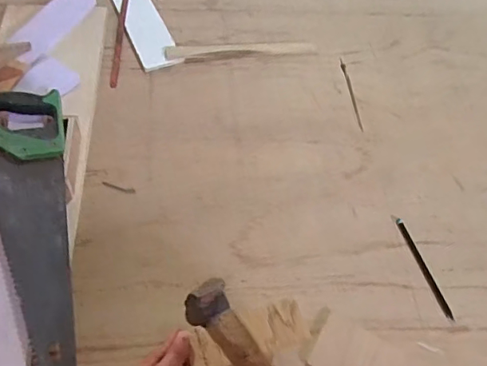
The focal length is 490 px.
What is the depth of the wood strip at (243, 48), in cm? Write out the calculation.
Edges: (164, 53), (315, 46)
Physical size across the line of sight ≈ 29.2 cm
Size in the image = √((315 - 164)² + (53 - 46)²) = 151 px
Distance = focal length × physical size / size in the image = 490 × 29.2 / 151 = 94.8 cm
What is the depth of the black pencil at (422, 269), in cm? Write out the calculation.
Edges: (396, 218), (452, 321)
Physical size across the line of sight ≈ 17.3 cm
Size in the image = √((452 - 396)² + (321 - 218)²) = 117 px
Distance = focal length × physical size / size in the image = 490 × 17.3 / 117 = 72.5 cm
